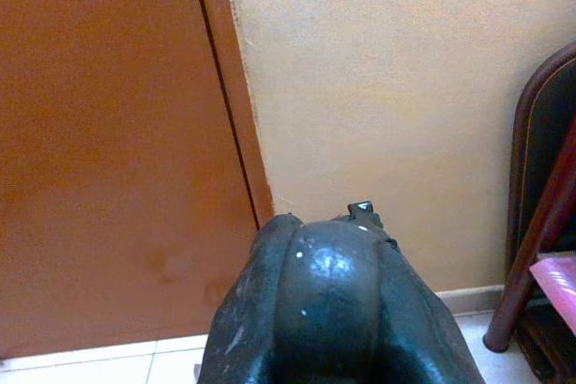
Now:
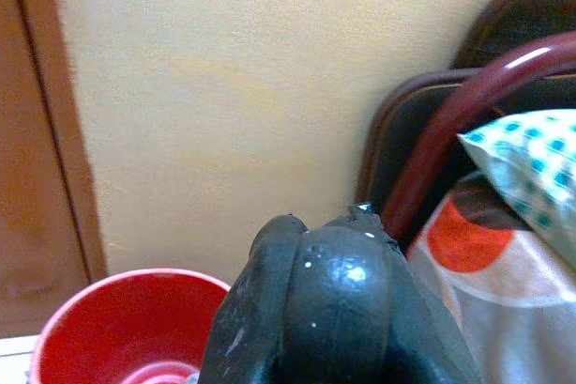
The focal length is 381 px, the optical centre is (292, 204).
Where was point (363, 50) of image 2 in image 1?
[499, 37]
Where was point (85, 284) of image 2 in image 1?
hidden
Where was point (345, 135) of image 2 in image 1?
[491, 123]
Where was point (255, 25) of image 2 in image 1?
[391, 43]
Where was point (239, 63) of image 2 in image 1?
[381, 78]
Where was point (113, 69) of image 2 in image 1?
[282, 106]
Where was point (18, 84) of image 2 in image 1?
[219, 133]
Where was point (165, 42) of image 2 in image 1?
[319, 76]
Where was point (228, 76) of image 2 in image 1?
[372, 92]
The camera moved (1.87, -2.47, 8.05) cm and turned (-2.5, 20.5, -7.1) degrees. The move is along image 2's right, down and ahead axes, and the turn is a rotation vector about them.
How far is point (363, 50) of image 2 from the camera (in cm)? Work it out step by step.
Same point in image 1: (499, 37)
Lens distortion: small
Corrected for the turn = (499, 37) rotated by (2.5, -20.5, 7.1) degrees = (365, 55)
Shift in y = 55 - 50 = 5 px, too small to triangulate
Estimated depth ≈ 51.2 cm
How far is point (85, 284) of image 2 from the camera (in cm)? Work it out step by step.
Same point in image 1: hidden, so can't triangulate
Estimated depth ≈ 72.0 cm
